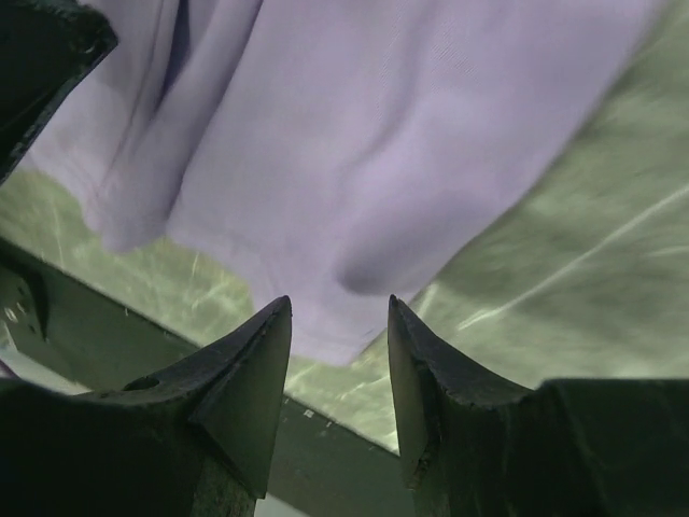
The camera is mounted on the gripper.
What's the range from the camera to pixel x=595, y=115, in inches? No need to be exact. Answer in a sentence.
The range from the camera to pixel x=595, y=115 is 5 in.
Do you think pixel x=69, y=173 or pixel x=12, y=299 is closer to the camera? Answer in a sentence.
In the comparison between pixel x=69, y=173 and pixel x=12, y=299, the closer to the camera is pixel x=69, y=173.
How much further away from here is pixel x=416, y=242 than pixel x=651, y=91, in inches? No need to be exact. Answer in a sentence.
The depth of pixel x=416, y=242 exceeds that of pixel x=651, y=91 by 2 in.
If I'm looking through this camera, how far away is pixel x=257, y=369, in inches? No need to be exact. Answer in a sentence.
From where the picture was taken, pixel x=257, y=369 is about 4 in away.
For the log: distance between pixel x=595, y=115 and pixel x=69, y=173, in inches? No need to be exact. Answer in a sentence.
Pixel x=595, y=115 and pixel x=69, y=173 sit about 10 in from each other.
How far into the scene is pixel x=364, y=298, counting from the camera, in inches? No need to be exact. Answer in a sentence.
Pixel x=364, y=298 lies at roughly 8 in from the camera.
